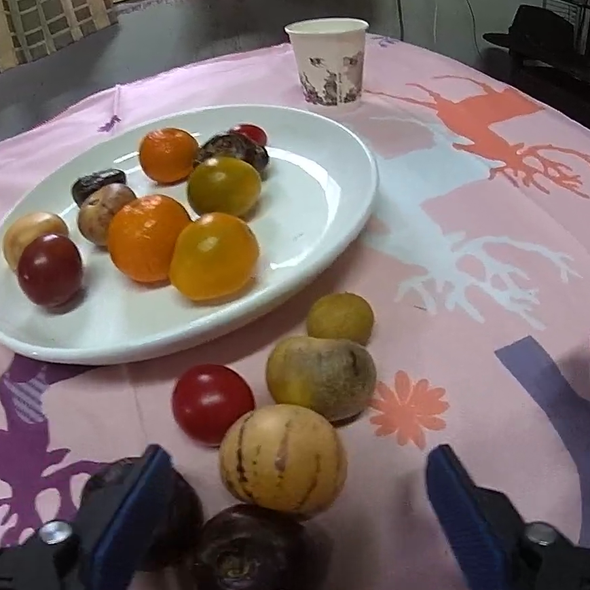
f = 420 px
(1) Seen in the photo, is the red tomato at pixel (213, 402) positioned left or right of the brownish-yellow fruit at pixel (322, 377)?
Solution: Left
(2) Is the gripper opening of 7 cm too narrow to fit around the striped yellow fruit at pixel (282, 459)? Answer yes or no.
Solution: No
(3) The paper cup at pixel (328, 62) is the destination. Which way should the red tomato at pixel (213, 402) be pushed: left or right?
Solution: Right
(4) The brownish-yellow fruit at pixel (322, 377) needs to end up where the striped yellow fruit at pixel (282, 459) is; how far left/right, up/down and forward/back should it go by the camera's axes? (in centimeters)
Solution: Left 1.2 cm, down 2.1 cm, back 2.4 cm
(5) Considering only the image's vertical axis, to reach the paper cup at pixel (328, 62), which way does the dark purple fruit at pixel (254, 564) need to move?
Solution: Up
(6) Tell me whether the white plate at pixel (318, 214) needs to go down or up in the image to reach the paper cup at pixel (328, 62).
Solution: Up
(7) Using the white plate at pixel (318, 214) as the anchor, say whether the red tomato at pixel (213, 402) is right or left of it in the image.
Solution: Left
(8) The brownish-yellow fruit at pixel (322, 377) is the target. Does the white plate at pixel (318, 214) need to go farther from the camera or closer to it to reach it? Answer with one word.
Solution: Closer
